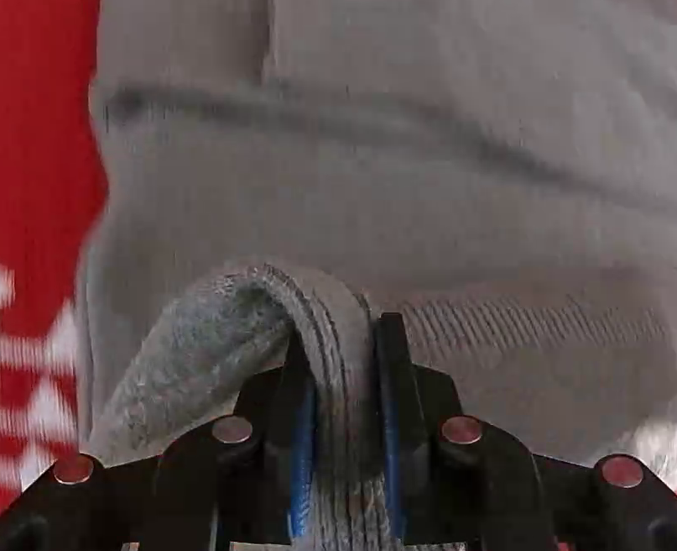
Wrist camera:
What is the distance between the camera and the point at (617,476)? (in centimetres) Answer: 6.8 centimetres
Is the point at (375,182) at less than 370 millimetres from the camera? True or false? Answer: true
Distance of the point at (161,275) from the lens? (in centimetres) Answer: 17.9 centimetres
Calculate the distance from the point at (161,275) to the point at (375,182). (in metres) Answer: 0.093 metres
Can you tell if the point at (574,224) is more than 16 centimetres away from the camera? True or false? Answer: true
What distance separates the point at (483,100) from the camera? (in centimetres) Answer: 22.2 centimetres
